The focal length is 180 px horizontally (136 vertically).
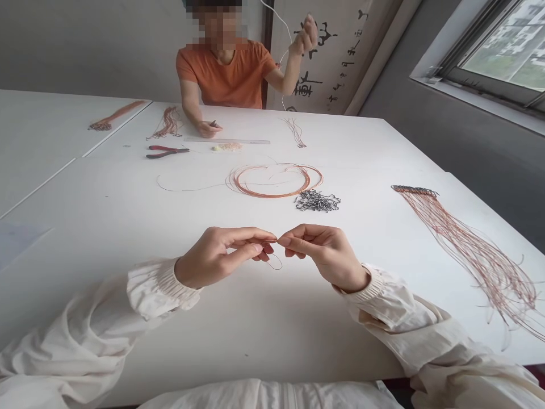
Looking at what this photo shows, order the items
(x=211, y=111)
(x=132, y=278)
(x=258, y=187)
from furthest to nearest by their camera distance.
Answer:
(x=211, y=111) > (x=258, y=187) > (x=132, y=278)

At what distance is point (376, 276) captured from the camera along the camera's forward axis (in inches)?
8.70

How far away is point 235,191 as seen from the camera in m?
0.480

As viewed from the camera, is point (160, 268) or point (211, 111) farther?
point (211, 111)

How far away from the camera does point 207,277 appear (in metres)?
0.190

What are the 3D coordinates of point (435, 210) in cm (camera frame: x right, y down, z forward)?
(46.7, 2.6, 50.4)

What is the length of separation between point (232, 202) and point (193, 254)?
0.265 m

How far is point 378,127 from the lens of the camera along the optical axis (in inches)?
33.49

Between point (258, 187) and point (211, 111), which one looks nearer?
point (258, 187)

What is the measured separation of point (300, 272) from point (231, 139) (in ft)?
2.073

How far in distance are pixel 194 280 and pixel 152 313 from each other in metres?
0.050

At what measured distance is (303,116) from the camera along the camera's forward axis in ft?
2.928

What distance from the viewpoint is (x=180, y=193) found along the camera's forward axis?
0.468 metres

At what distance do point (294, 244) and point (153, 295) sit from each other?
0.166m

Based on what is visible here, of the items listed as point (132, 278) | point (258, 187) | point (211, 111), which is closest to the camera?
point (132, 278)

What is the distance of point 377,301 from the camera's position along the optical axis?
209 millimetres

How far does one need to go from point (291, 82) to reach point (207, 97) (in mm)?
412

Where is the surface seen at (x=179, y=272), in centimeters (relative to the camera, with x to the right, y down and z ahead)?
(-10.3, 10.0, 20.1)

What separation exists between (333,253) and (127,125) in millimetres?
899

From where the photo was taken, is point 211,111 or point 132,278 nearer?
point 132,278

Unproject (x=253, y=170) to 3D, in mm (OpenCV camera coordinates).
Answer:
(-59, -135, 544)

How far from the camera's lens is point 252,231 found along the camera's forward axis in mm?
225

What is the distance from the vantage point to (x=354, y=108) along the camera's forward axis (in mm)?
1488
